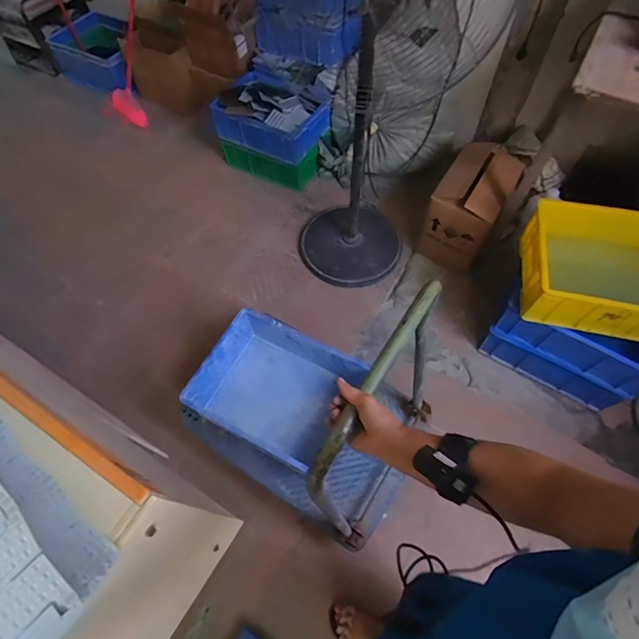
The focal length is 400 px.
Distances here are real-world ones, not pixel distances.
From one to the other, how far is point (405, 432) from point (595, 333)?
3.124 ft

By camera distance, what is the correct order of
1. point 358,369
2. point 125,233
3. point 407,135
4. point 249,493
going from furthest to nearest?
1. point 125,233
2. point 407,135
3. point 249,493
4. point 358,369

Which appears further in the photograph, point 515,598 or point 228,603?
point 228,603

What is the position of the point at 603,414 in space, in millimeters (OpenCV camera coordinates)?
(986, 329, 1377)

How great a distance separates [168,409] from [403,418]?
902mm

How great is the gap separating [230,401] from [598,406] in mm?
1252

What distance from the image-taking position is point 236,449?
126.2cm

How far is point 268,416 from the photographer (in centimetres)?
129.0

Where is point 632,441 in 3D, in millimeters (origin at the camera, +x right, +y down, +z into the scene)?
(1049, 409, 1327)

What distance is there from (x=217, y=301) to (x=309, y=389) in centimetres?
66.2

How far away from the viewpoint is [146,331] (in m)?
1.592

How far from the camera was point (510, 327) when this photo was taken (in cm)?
130.9

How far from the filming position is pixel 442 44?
64.00 inches

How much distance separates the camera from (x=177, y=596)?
61.3cm

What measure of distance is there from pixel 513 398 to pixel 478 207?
702mm

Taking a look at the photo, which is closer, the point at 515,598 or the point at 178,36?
the point at 515,598

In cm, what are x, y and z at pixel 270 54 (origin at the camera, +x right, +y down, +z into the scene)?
(-25.6, -138.5, 207.0)

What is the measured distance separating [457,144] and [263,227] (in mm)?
974

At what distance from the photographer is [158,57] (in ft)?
7.012

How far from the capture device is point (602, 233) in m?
1.205

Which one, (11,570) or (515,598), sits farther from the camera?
(11,570)

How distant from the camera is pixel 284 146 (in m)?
1.868

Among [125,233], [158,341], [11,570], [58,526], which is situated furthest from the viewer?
[125,233]
